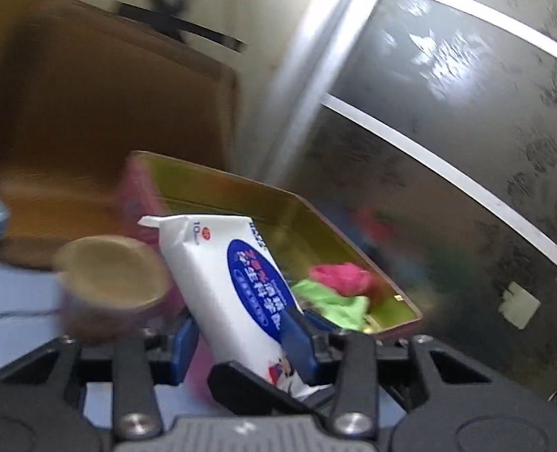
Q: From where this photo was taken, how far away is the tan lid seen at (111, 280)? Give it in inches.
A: 9.4 inches.
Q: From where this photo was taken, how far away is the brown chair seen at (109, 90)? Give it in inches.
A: 15.0 inches.
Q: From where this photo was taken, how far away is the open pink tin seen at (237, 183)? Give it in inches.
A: 20.7 inches.
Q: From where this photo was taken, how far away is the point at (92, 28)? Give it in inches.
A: 13.1 inches.
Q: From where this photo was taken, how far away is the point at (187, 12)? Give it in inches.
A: 17.0 inches.
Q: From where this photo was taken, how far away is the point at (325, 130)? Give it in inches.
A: 24.9 inches.
